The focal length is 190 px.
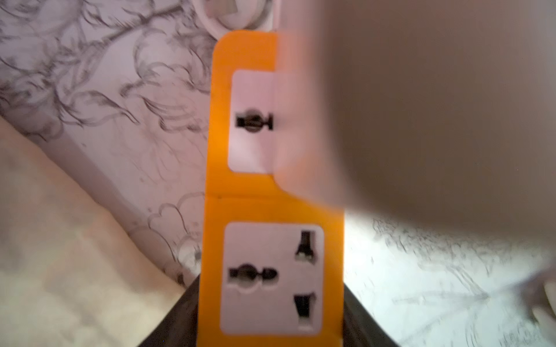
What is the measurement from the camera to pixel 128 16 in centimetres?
10.9

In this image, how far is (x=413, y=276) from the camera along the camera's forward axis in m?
0.145

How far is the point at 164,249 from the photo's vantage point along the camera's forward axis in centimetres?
12.4

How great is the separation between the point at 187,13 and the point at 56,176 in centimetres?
11.7

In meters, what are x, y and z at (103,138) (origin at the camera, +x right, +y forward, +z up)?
(-0.097, 0.114, 0.017)

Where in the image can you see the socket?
(216, 151)

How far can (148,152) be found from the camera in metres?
0.118

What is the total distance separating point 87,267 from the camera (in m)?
0.117

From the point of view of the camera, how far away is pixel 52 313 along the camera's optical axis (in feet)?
0.361

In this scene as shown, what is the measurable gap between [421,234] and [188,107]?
181mm

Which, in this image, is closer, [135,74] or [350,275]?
[135,74]

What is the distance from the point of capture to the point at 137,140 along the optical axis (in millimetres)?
116

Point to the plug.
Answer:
(422, 104)

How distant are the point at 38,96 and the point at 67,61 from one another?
2.4 cm

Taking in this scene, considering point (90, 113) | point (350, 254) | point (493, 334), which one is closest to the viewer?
point (90, 113)

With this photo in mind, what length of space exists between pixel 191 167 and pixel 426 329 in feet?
0.687

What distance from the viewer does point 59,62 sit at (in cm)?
10.8

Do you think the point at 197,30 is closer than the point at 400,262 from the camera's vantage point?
Yes

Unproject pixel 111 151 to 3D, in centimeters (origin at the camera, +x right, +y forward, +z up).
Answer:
(-9.3, 11.5, 1.0)
